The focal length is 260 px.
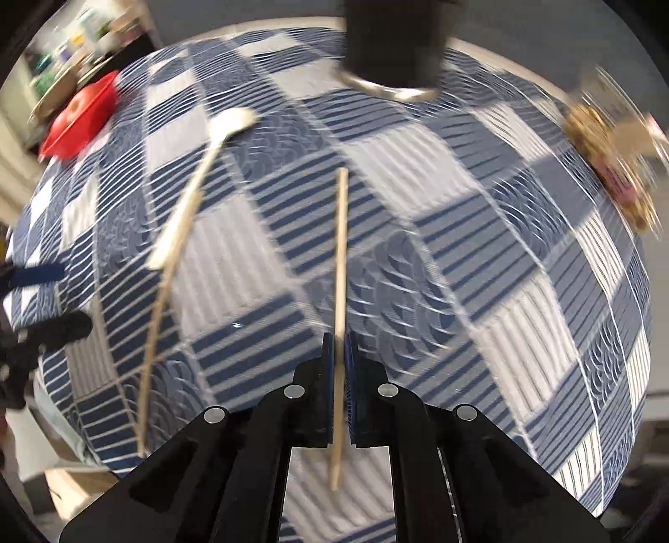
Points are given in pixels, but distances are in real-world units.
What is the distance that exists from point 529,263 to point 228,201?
21.0cm

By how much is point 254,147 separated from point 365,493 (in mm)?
242

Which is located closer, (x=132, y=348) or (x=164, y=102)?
(x=132, y=348)

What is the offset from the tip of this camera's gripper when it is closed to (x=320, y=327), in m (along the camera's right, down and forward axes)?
(-0.008, -0.010, 0.004)

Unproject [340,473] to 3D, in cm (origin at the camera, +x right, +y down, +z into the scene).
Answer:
(0.4, 10.5, 10.9)

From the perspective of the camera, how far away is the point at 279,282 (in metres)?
0.140

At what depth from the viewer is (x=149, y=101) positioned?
217 millimetres

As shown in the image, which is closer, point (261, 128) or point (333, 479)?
point (333, 479)

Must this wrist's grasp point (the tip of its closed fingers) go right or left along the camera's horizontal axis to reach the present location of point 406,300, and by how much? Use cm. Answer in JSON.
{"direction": "right", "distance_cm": 3.8}

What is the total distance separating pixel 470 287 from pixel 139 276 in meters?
0.218

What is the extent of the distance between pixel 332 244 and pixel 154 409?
155 mm

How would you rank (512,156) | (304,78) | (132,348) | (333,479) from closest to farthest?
(333,479)
(132,348)
(512,156)
(304,78)

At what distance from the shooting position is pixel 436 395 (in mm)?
120

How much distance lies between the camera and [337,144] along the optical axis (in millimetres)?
169

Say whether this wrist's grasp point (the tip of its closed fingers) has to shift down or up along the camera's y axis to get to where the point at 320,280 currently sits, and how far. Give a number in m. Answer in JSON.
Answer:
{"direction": "up", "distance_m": 0.035}

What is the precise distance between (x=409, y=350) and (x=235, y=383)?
0.096m

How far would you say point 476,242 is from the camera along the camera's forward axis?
145 millimetres

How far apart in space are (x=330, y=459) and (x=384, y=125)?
0.751 feet

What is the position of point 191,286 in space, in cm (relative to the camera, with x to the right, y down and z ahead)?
(-8.7, 0.5, 14.1)

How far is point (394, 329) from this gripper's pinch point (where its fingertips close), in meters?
0.032

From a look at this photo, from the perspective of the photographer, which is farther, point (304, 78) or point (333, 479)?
point (304, 78)

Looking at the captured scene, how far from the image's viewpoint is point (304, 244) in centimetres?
14.6

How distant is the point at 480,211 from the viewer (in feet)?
0.495

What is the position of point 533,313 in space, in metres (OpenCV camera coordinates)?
(0.130, 0.024, 0.130)

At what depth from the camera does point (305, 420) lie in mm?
72

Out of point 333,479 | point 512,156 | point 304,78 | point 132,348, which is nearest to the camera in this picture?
point 333,479

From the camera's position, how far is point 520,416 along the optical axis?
0.365ft
